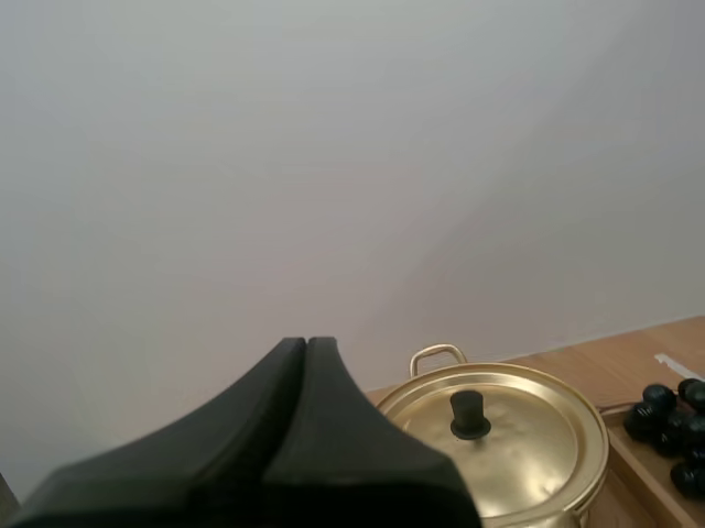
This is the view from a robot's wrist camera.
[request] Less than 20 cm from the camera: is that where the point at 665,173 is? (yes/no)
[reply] No.
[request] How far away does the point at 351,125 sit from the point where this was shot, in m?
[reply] 0.438 m.
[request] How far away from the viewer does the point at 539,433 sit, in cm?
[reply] 28.9 cm.
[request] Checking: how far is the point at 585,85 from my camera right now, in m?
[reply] 0.441 m.
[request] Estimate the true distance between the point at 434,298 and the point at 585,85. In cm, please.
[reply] 27.6 cm.
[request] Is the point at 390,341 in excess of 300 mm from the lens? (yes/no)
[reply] Yes.
